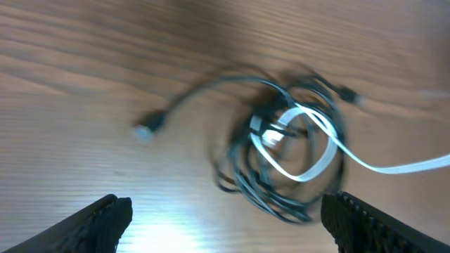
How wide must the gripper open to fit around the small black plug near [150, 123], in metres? Best guess: 0.018 metres.
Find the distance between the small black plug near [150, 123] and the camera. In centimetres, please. The depth is 22.2 centimetres.
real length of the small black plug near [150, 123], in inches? 1.3 inches.
